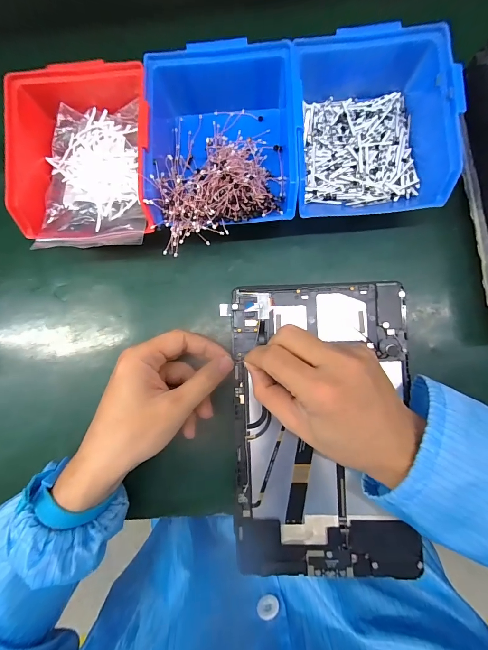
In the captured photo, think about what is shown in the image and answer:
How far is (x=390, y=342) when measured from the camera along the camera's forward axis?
0.865 ft

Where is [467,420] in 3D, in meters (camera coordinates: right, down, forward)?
(0.161, 0.069, 0.221)

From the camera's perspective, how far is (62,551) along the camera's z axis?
21.4 cm

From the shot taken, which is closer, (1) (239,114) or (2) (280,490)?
(2) (280,490)

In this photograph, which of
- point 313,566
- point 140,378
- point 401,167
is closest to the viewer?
point 140,378

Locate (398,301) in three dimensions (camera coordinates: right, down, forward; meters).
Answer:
(0.134, -0.020, 0.266)

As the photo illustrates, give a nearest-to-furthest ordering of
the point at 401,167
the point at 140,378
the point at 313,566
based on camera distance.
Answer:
the point at 140,378
the point at 313,566
the point at 401,167

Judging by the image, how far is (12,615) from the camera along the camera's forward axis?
0.748 ft

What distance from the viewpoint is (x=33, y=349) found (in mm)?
308

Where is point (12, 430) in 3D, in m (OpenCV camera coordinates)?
(-0.232, 0.105, 0.307)

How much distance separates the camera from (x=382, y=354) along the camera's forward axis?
0.868 ft

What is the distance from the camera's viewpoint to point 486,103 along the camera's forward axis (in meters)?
0.257

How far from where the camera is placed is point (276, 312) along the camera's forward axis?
0.273 metres

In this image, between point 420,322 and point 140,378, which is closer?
point 140,378

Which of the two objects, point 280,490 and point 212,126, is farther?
point 212,126

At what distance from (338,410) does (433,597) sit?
0.774 feet

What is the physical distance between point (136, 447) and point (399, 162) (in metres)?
0.334

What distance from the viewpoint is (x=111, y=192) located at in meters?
0.276

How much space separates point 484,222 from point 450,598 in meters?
0.342

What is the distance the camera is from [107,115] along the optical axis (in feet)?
0.941

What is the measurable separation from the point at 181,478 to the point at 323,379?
0.641 feet

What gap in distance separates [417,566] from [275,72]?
1.406 ft

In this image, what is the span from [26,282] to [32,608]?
283 mm
